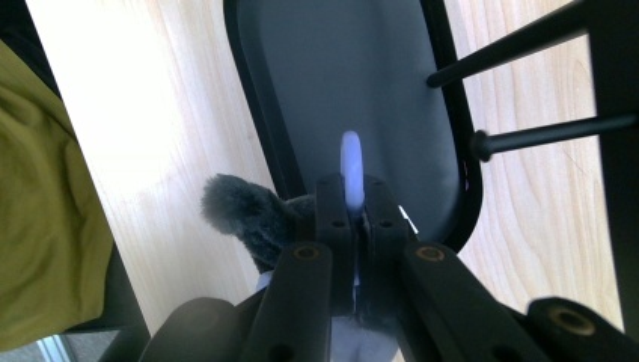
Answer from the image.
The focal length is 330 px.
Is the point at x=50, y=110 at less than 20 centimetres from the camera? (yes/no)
no
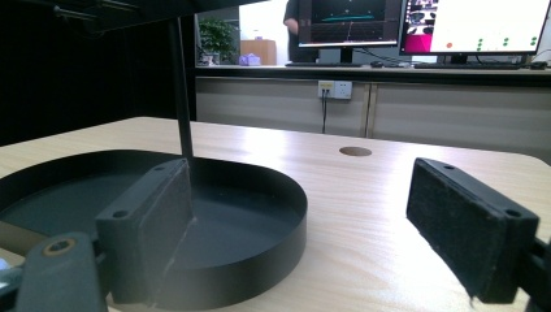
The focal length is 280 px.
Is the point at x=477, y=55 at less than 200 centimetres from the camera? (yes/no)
yes
